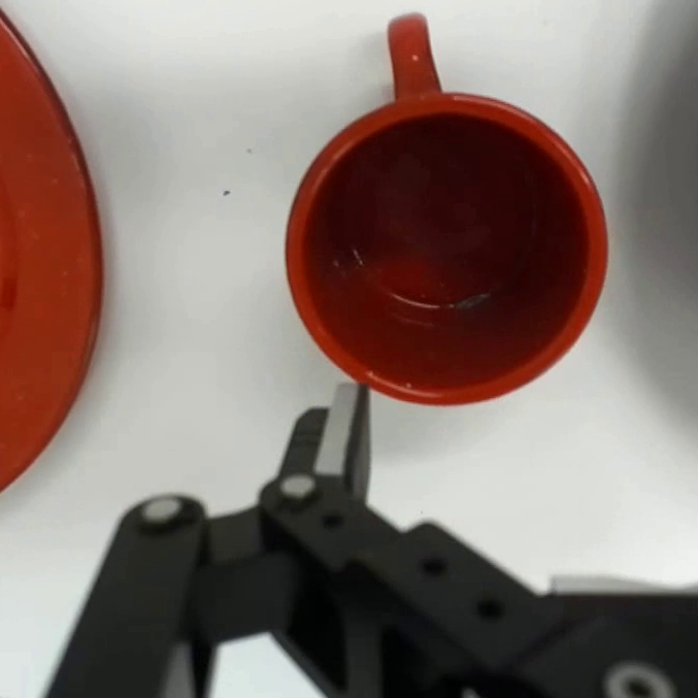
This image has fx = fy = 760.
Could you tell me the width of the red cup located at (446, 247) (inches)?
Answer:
About 3.5 inches.
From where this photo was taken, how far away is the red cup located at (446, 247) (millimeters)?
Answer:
About 297 millimeters.
